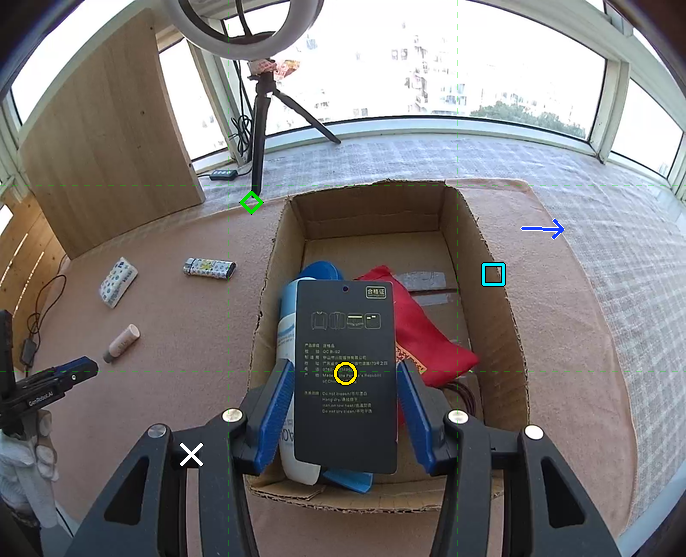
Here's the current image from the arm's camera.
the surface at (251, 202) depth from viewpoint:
36.5cm
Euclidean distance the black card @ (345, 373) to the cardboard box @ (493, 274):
13.2cm
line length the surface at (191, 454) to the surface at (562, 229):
43.2cm
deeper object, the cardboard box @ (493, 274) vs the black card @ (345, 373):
The cardboard box
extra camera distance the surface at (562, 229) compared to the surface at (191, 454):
20.6cm
